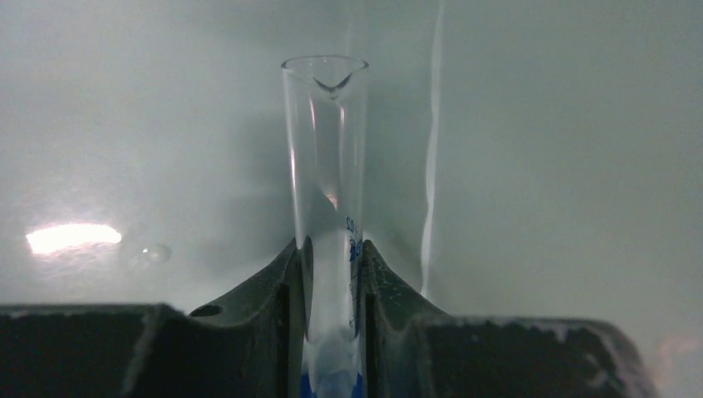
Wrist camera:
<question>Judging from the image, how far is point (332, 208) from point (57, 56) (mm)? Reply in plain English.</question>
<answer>Measured point to point, point (332, 208) and point (57, 56) are 97 mm apart.</answer>
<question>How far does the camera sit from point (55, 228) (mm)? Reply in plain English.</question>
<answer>The depth at point (55, 228) is 114 mm.</answer>
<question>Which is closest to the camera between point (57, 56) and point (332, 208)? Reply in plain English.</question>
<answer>Of point (57, 56) and point (332, 208), nearest the camera position is point (57, 56).</answer>
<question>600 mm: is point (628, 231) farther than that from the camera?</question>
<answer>no</answer>
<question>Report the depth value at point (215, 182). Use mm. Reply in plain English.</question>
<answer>The estimated depth of point (215, 182) from the camera is 127 mm.</answer>
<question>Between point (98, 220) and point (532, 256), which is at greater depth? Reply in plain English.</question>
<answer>Comparing point (98, 220) with point (532, 256), the object at greater depth is point (532, 256).</answer>
